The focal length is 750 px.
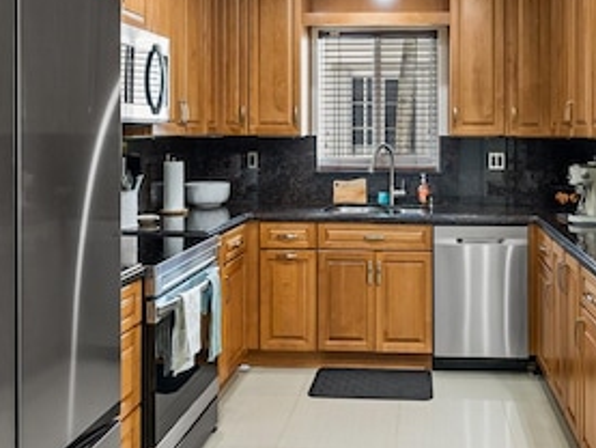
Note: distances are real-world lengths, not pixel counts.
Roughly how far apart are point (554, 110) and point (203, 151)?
7.61 ft

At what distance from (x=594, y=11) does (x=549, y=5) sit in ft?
3.68

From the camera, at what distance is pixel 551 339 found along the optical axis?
3.66m

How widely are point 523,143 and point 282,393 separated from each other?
2.21 meters

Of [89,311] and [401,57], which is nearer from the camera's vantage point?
[89,311]

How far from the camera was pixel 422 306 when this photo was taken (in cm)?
437

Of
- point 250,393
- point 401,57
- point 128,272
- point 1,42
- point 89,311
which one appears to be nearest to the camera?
point 1,42

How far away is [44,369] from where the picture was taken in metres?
1.66

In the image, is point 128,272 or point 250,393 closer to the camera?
point 128,272

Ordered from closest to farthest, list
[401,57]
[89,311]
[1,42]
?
[1,42]
[89,311]
[401,57]

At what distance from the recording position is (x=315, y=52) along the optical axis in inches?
196

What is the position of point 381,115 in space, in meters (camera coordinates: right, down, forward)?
(0.57, -0.73, 4.98)

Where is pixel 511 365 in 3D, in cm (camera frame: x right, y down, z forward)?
(126, 83, 434)

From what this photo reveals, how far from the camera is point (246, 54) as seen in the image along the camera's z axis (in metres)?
4.73

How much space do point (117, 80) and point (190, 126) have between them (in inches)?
89.5

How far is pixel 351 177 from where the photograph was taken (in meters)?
5.04

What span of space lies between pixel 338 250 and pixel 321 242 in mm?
114

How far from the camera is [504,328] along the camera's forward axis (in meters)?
4.28

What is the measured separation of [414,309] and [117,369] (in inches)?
103

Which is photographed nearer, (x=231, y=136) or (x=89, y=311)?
(x=89, y=311)

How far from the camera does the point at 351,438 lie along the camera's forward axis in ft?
11.4

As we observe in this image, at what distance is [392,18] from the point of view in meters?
4.69

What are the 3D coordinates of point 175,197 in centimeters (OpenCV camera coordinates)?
(-68, -16, 444)
